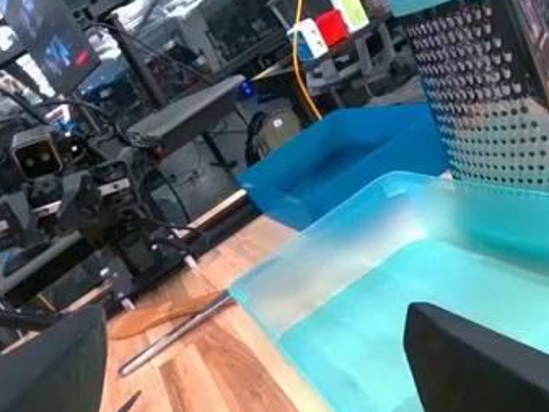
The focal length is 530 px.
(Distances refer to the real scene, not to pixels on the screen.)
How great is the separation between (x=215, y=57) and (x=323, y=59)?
4.880 ft

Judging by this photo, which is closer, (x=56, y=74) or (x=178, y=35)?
(x=56, y=74)

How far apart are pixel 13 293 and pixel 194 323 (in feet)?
2.044

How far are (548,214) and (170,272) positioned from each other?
525mm

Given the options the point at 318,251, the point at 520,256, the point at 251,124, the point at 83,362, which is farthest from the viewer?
the point at 251,124

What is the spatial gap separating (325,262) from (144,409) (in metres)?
0.218

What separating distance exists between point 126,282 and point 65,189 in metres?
0.250

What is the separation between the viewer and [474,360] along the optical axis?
86mm

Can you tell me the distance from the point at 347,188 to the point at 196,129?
0.736 meters

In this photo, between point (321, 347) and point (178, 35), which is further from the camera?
point (178, 35)

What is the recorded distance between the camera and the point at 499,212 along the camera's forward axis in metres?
0.389

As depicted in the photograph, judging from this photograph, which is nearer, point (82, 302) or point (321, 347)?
point (321, 347)

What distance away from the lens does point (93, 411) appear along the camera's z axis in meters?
0.091

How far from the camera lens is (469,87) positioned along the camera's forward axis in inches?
14.53

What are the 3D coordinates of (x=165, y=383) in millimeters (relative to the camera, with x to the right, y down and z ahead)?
(-107, 173, 498)

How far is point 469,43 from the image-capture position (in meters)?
0.349

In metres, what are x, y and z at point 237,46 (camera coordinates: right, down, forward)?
(-0.279, -1.140, 3.829)

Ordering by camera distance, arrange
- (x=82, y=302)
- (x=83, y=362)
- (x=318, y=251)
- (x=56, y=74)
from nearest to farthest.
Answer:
(x=83, y=362) < (x=318, y=251) < (x=82, y=302) < (x=56, y=74)

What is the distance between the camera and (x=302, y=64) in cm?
255.5

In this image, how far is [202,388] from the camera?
45.9 cm

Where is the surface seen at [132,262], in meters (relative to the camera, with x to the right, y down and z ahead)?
(-0.206, 0.083, 0.743)

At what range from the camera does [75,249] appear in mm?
1059

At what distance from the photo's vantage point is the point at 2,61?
3.242 metres
